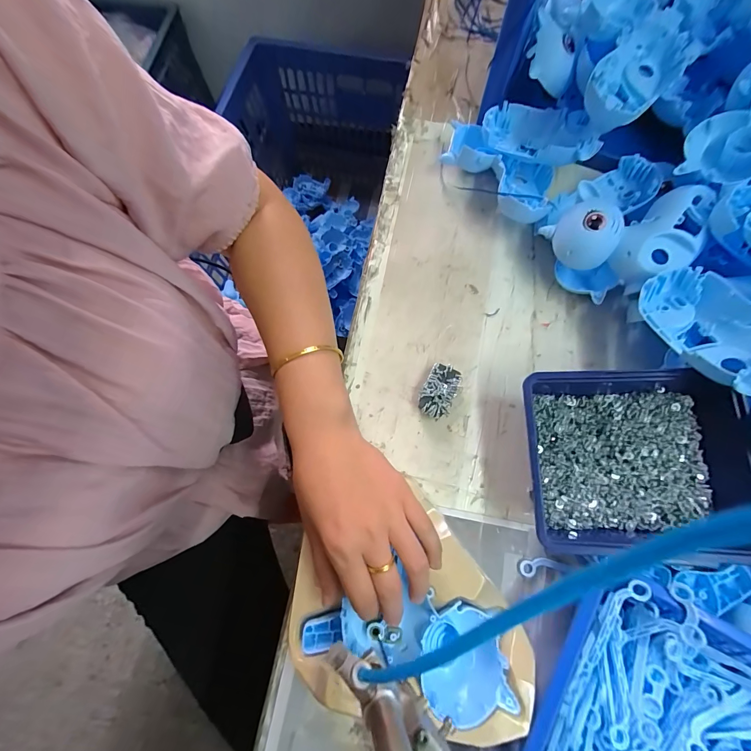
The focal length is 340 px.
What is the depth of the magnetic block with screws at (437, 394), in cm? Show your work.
Endpoints: (450, 365), (426, 416)
Actual size ≈ 5.6 cm
Apparent size = √((450 − 426)² + (416 − 365)²) = 56 px
Depth = focal length × actual size / apparent size = 340 × 5.6 / 56 = 34.0 cm
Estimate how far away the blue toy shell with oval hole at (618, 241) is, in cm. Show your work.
Endpoints: (552, 250), (705, 233)
Actual size ≈ 15.0 cm
Apparent size = √((705 − 552)² + (250 − 233)²) = 154 px
Depth = focal length × actual size / apparent size = 340 × 15.0 / 154 = 33.1 cm
